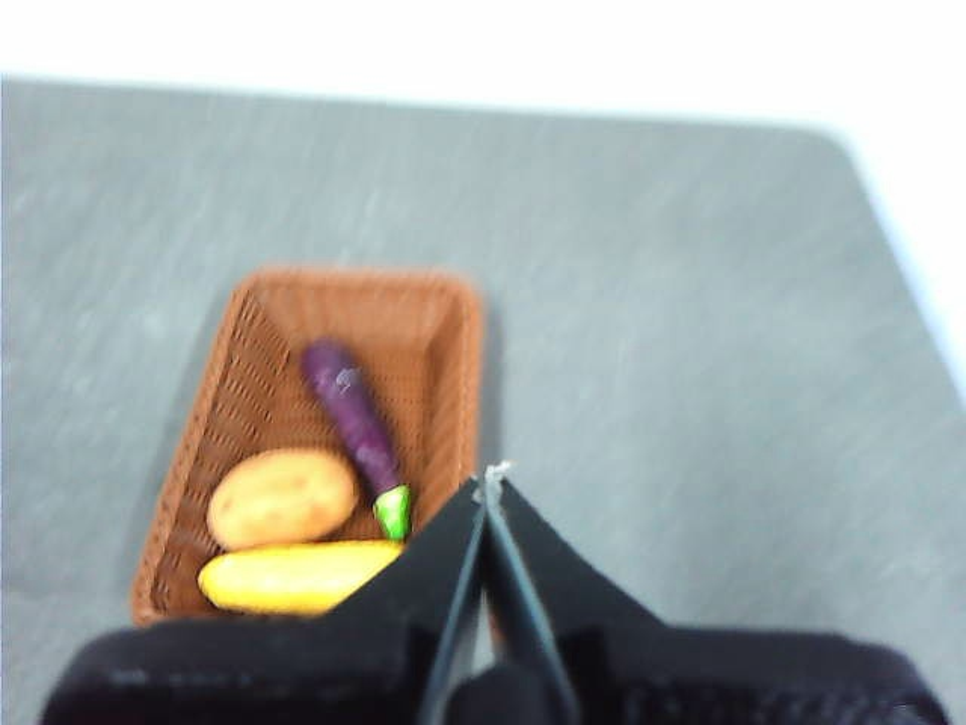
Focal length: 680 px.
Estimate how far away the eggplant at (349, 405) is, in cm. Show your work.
Actual size ≈ 15.7 cm
Edge pixels: (316, 340), (410, 526)
Apparent size = √((410 − 316)² + (526 − 340)²) = 208 px
Distance from the camera = focal length × actual size ÷ apparent size = 680 × 15.7 ÷ 208 = 51.3 cm
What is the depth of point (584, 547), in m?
0.483
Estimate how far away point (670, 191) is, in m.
0.725
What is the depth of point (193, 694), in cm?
5.3
